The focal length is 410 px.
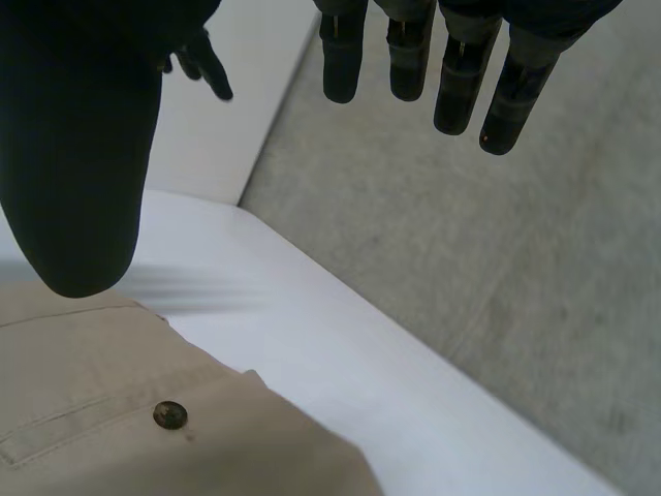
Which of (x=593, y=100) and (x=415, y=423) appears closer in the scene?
(x=415, y=423)

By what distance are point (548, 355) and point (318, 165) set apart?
1.713ft

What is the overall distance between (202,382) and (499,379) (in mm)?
441

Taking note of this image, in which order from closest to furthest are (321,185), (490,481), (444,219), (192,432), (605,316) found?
1. (192,432)
2. (490,481)
3. (605,316)
4. (444,219)
5. (321,185)

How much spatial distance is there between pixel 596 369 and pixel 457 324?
185mm

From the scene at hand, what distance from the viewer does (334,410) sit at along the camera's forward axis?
37.2 centimetres

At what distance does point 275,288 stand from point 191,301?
15.7cm

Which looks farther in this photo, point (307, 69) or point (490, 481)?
point (307, 69)

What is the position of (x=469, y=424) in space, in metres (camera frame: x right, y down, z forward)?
(0.165, 0.207, 0.467)

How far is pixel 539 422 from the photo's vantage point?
545 millimetres

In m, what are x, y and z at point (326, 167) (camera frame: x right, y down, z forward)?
(0.000, -0.152, 0.811)

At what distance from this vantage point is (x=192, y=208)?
76.9 cm

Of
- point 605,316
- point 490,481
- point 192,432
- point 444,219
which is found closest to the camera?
point 192,432

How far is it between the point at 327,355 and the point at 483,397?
255 millimetres

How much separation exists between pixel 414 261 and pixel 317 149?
0.315 meters

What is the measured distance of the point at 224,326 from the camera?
42.8 centimetres

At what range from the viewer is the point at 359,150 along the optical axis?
765 millimetres

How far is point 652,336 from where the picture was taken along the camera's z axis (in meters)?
0.482

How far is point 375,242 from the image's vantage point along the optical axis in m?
0.726

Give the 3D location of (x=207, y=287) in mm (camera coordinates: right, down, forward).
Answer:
(-145, 52, 492)

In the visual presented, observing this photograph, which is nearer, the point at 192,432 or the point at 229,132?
the point at 192,432

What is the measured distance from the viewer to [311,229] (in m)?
0.819

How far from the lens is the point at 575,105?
1.812ft
